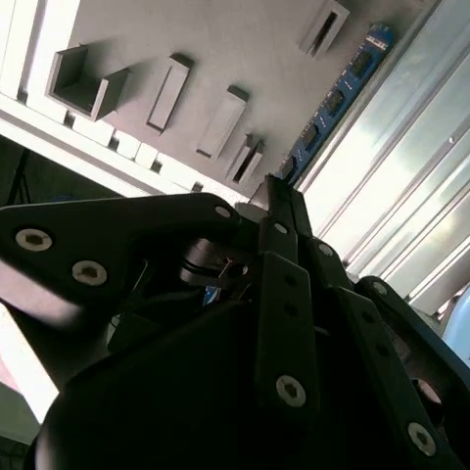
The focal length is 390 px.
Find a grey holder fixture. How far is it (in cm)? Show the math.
Location: (92, 97)
Opposite edges: (53, 65), (118, 97)
Size in pixels = √((118 - 53)² + (97 - 65)²) = 72 px
Real size ≈ 4.8 cm
Distance = focal length × real size / size in pixels = 390 × 4.8 / 72 = 26.0 cm
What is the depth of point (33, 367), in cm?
6.8
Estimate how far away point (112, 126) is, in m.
0.319
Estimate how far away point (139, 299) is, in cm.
9.7
